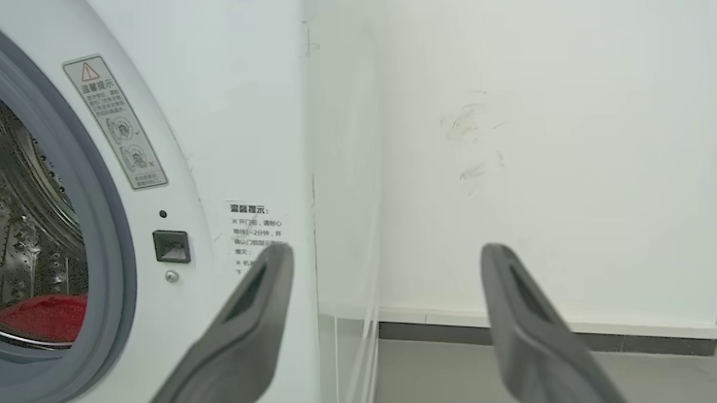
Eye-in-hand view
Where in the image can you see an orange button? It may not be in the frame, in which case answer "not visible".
not visible
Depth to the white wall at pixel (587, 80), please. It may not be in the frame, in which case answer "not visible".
83.9 cm
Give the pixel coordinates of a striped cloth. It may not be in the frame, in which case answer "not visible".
not visible
